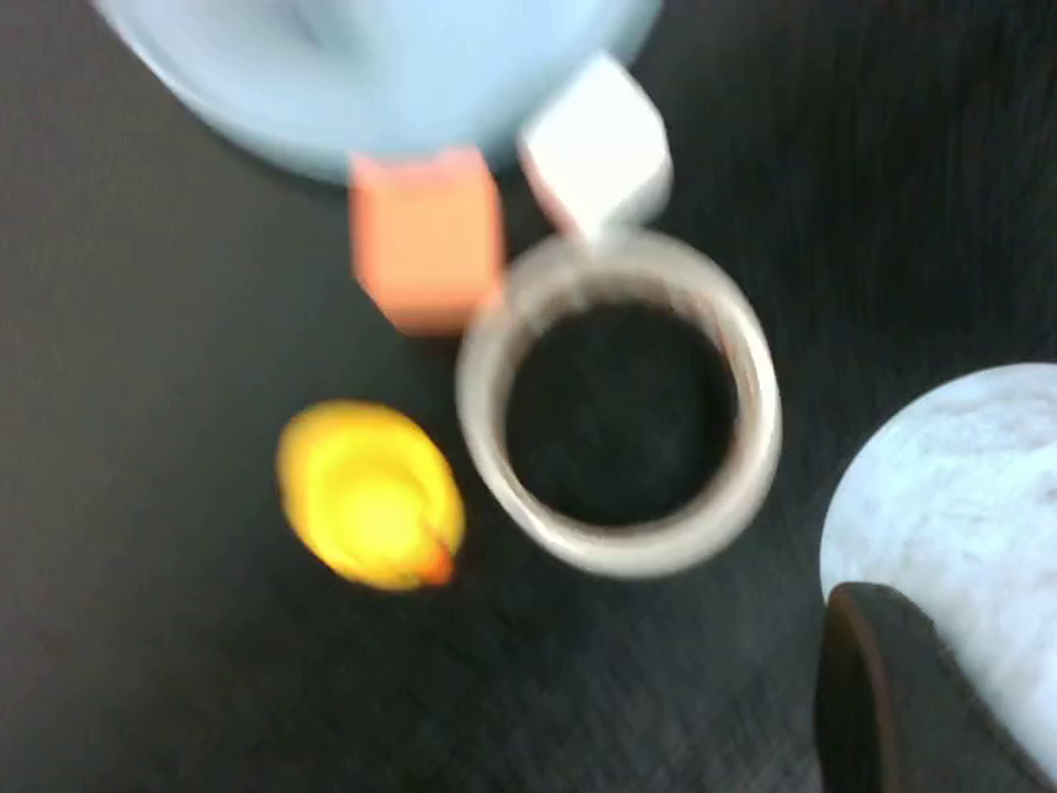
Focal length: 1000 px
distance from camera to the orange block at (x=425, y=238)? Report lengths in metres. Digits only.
0.300
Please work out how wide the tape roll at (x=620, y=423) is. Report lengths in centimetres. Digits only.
9.7
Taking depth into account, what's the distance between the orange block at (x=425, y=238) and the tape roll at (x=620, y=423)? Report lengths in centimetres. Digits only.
8.4
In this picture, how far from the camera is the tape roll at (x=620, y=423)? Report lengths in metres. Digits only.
0.320
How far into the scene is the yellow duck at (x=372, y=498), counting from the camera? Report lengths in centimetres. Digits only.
29.7
